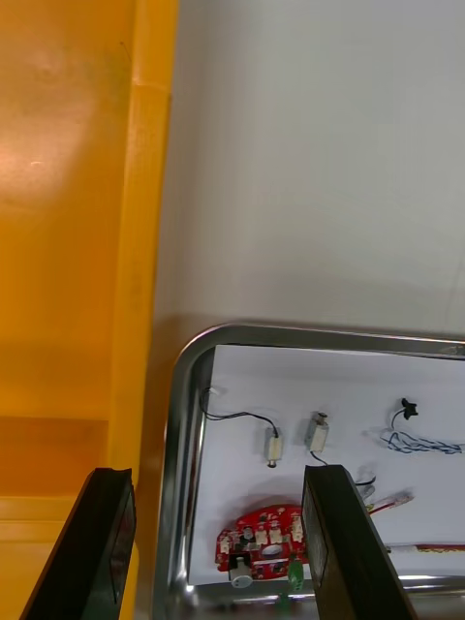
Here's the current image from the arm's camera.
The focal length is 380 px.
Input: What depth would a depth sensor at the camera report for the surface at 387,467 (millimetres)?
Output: About 301mm
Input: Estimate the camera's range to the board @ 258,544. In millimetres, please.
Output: About 283mm
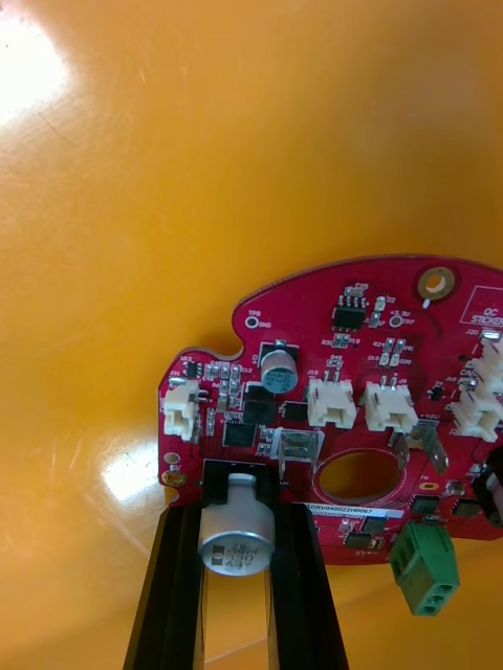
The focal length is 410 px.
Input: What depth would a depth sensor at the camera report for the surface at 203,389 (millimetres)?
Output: About 84mm
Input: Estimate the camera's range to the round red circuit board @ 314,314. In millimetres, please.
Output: About 76mm
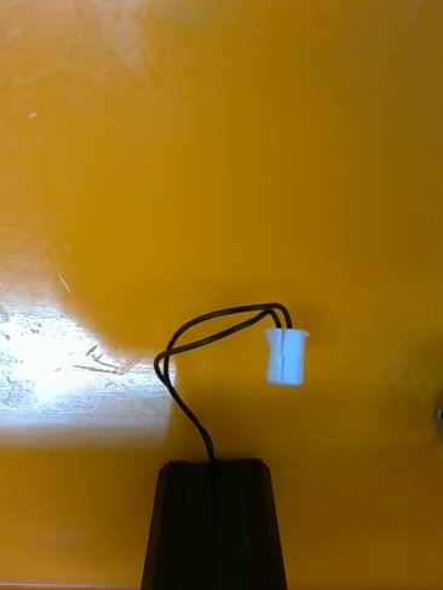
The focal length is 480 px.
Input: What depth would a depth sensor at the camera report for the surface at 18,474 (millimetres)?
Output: About 106mm
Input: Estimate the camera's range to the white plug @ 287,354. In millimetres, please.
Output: About 86mm
